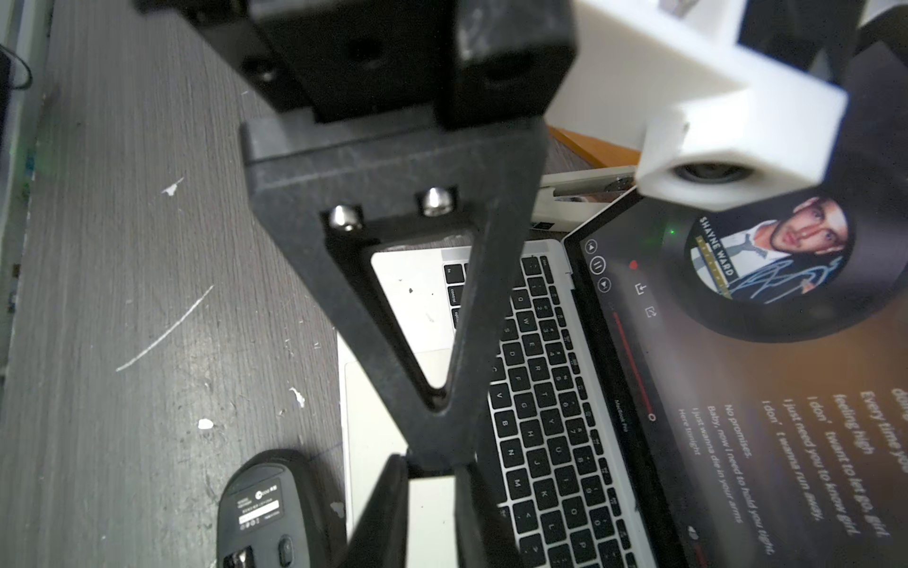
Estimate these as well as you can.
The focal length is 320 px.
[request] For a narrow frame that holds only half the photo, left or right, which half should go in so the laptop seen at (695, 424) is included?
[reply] right
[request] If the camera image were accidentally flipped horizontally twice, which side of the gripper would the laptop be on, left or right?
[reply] right
